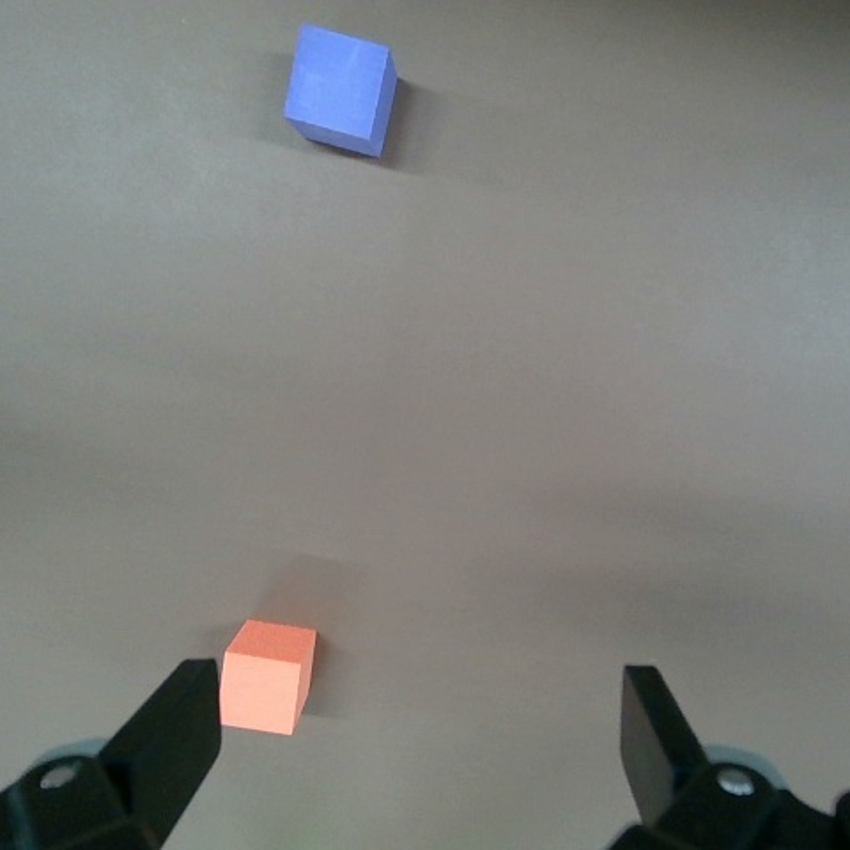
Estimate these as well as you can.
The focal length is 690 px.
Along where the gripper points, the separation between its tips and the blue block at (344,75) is thirty-two centimetres.
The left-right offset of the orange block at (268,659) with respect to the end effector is fourteen centimetres left.
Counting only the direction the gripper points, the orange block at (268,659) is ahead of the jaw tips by thirty-five centimetres.
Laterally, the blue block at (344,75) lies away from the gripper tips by seven centimetres left.
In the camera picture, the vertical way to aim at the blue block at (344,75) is up.
